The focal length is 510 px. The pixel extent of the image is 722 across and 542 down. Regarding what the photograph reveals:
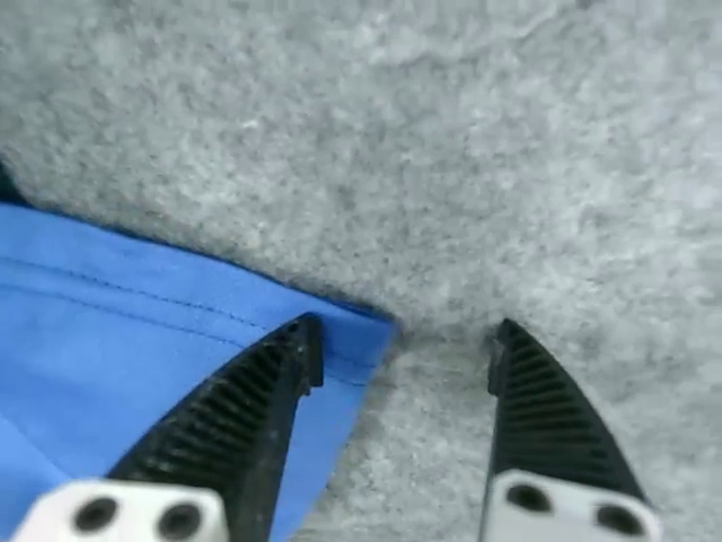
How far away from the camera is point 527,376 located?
103 mm

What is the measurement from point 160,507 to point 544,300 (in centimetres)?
8.5

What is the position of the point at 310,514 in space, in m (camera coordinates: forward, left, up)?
(0.186, 0.016, -0.090)

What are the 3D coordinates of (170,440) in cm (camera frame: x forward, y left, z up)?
(8.8, 3.1, -3.0)

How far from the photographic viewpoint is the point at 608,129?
9.0 centimetres

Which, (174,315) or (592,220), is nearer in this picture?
(592,220)

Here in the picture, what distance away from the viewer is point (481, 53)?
3.52 inches

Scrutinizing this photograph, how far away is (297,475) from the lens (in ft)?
0.511

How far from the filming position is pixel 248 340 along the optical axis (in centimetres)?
13.9

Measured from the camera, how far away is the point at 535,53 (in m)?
0.087

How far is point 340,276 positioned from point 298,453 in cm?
5.9

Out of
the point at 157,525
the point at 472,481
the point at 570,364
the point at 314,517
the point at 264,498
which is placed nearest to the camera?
the point at 157,525

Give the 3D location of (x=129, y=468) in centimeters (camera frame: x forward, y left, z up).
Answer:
(8.2, 3.6, -3.2)

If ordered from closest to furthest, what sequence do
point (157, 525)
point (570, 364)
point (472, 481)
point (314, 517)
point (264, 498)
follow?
1. point (157, 525)
2. point (264, 498)
3. point (570, 364)
4. point (472, 481)
5. point (314, 517)

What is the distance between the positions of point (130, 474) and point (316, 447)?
75 mm

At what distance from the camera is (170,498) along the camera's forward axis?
7.4 cm

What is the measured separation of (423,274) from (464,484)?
7.2 centimetres

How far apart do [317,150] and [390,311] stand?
0.144 feet

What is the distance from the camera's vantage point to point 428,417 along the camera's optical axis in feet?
0.467

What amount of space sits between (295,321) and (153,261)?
0.043 meters

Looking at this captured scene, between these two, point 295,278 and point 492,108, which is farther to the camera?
point 295,278

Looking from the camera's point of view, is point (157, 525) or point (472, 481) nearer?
point (157, 525)

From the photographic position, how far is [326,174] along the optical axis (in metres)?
0.112
